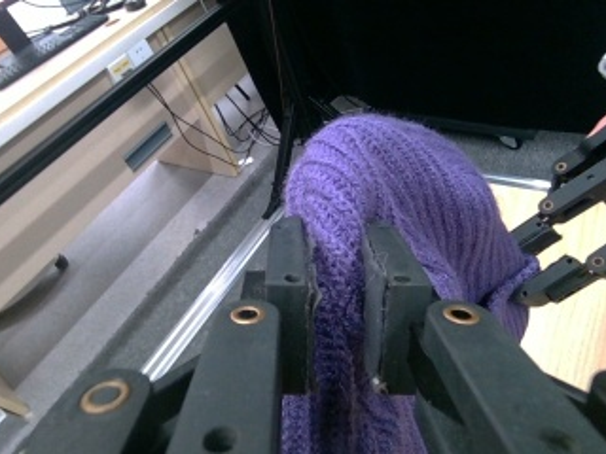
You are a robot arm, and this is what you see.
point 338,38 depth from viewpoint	1.526 m
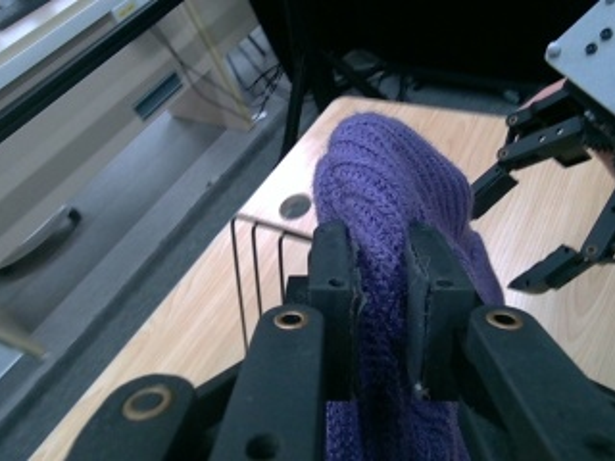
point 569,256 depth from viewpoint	0.208 m
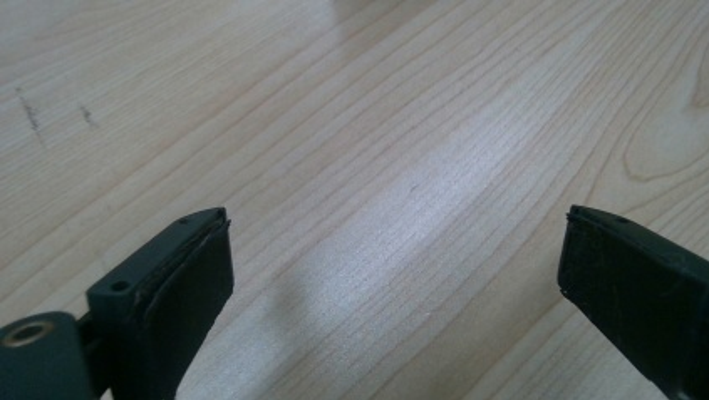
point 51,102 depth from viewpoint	0.166 m
